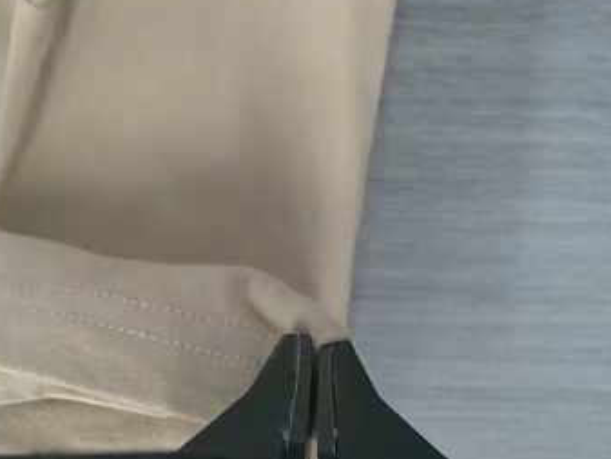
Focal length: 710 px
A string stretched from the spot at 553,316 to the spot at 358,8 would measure 0.11 m.
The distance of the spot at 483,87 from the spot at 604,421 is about 0.11 m.
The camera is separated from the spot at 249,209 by 0.20 m.
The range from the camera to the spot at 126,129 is 0.20 m.
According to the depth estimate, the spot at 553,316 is 0.21 m from the camera.
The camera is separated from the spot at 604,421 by 0.21 m.
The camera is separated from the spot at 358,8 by 0.19 m.
